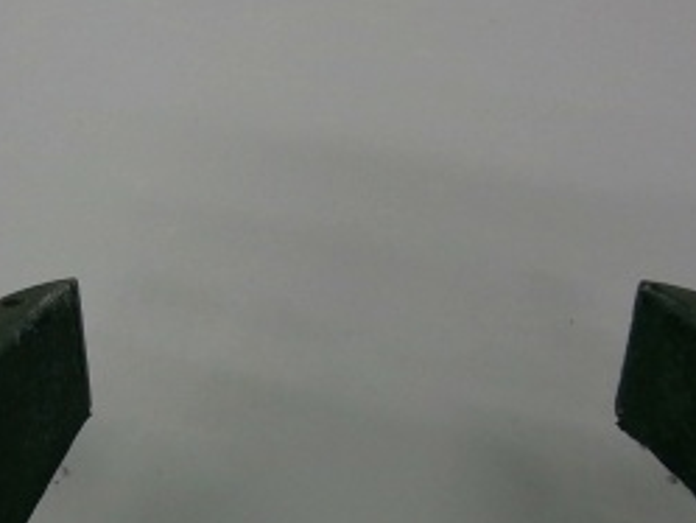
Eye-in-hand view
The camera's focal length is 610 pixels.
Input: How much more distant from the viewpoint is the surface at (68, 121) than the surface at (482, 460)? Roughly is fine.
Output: 4 cm
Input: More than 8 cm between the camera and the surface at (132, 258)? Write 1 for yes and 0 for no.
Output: 1
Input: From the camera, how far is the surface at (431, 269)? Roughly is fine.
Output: 14 cm
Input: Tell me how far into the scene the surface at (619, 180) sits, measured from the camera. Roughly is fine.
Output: 16 cm
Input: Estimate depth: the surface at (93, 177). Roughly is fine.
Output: 15 cm
